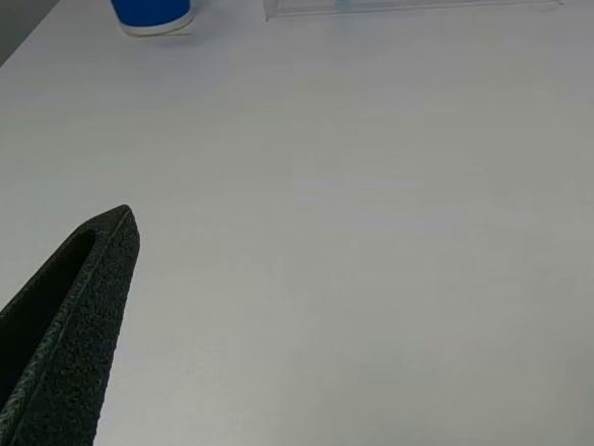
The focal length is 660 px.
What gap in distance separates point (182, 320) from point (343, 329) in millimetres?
71

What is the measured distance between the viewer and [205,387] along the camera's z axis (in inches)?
10.19

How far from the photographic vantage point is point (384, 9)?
526mm

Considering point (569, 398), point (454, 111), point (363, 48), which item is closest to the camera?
point (569, 398)

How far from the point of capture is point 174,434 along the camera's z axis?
0.24m

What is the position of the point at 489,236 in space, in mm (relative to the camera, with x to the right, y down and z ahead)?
(92, 6, 304)

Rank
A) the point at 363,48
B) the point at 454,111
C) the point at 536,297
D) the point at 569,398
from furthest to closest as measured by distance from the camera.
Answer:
the point at 363,48 > the point at 454,111 > the point at 536,297 > the point at 569,398

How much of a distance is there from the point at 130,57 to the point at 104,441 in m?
0.34

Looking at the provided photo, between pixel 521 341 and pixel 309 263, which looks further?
pixel 309 263

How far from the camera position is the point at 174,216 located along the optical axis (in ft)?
1.14

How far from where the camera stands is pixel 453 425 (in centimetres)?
23.0

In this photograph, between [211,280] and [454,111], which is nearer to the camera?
[211,280]

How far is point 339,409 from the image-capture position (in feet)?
0.80

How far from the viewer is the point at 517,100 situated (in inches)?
15.52

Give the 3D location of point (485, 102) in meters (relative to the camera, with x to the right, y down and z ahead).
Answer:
(0.117, -0.074, 0.397)

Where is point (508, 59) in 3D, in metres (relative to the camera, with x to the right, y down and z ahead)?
(0.144, -0.110, 0.435)

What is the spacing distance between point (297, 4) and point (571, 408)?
0.41 m

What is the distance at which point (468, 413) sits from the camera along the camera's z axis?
23.3 centimetres

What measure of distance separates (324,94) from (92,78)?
6.85 inches

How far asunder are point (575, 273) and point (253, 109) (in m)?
0.23

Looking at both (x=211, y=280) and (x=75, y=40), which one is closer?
(x=211, y=280)

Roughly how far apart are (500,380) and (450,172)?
13.6cm

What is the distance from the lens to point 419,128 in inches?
15.09
